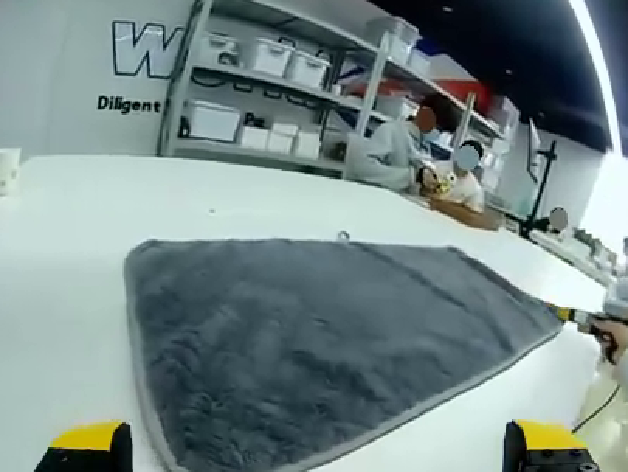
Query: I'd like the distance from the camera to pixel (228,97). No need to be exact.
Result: From where the picture was taken, pixel (228,97) is about 256 cm away.
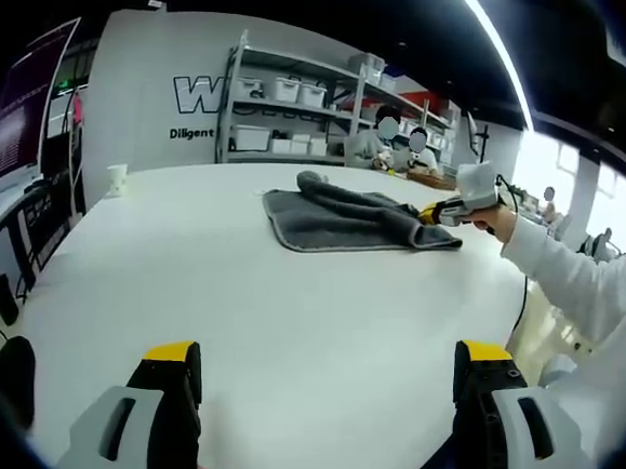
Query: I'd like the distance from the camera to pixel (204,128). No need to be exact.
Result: From where the picture was taken, pixel (204,128) is about 222 cm away.
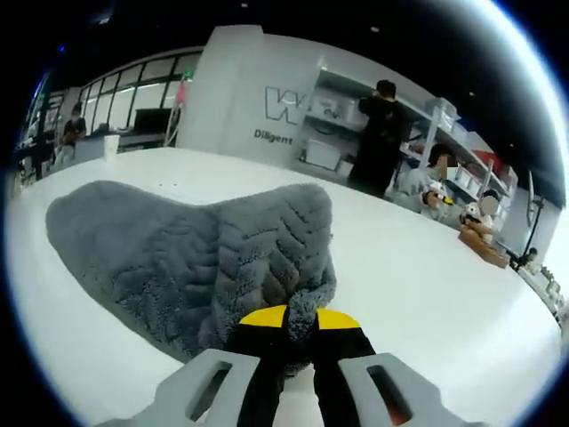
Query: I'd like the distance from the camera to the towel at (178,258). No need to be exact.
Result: From where the picture was taken, the towel at (178,258) is about 12 cm away.
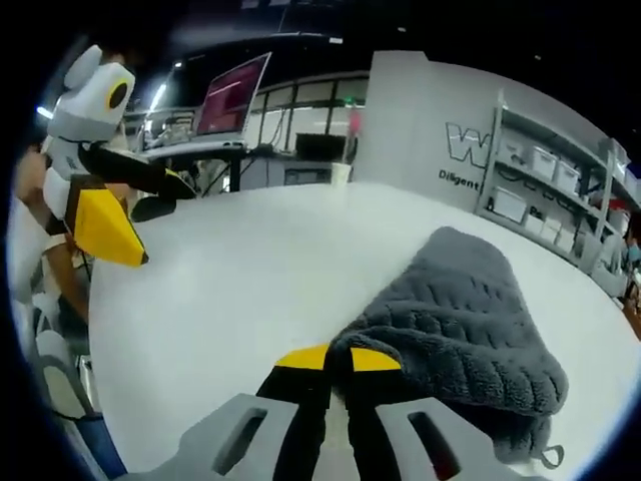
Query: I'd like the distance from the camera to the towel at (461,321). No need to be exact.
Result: From where the picture was taken, the towel at (461,321) is about 12 cm away.
